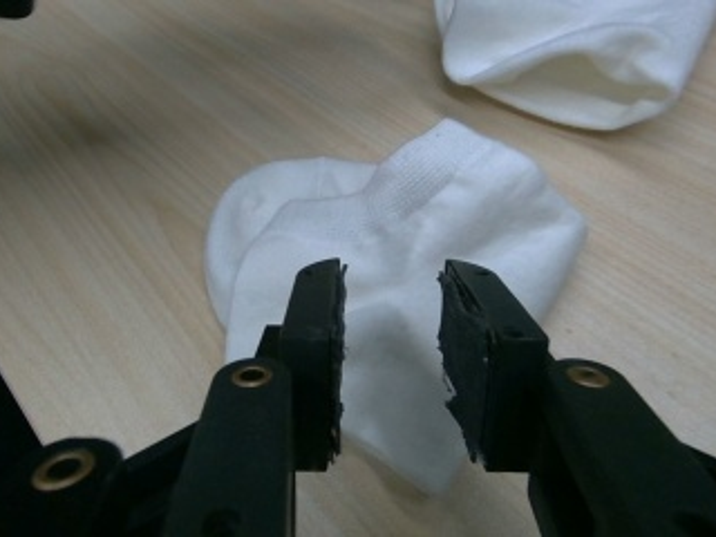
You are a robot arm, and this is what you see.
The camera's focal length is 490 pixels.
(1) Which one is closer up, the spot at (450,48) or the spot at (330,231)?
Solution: spot at (330,231)
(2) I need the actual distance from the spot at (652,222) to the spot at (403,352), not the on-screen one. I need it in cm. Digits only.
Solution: 8.4
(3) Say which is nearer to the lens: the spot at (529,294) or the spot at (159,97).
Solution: spot at (529,294)
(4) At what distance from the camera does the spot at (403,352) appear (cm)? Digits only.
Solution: 12.9
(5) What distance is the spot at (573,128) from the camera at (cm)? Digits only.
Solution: 16.6
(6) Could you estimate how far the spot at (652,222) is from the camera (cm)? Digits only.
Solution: 14.4
